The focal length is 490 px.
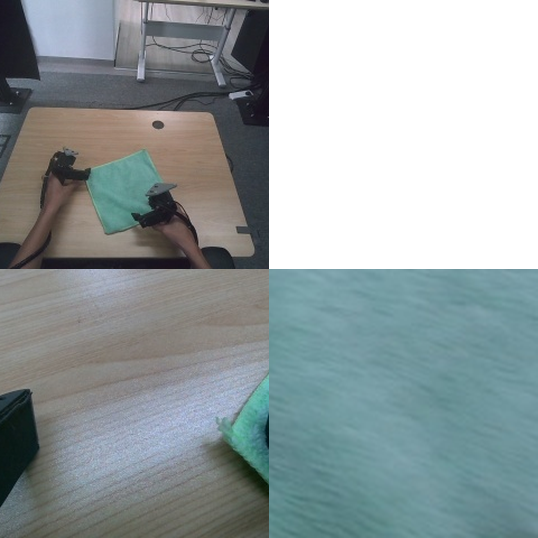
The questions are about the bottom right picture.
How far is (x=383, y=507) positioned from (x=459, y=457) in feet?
0.082

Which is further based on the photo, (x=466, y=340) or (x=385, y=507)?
(x=466, y=340)

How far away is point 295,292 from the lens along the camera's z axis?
163mm

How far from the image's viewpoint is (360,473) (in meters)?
0.131

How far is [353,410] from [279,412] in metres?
0.022

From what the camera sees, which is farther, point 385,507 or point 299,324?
point 299,324

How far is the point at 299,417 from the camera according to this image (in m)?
0.139

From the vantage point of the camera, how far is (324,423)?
138mm

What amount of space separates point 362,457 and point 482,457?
0.105 feet

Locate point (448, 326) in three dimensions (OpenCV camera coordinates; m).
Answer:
(0.013, -0.023, 0.157)

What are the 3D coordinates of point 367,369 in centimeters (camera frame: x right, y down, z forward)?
(-1.1, -1.0, 14.8)

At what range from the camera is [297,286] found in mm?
165

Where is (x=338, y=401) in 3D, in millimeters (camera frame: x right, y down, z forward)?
(-19, -1, 142)

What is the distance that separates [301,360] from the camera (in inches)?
5.87

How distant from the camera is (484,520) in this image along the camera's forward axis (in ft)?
0.413

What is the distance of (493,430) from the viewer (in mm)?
139

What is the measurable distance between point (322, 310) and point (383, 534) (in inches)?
2.98

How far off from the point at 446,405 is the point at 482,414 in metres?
0.010

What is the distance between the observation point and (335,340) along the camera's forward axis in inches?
6.04
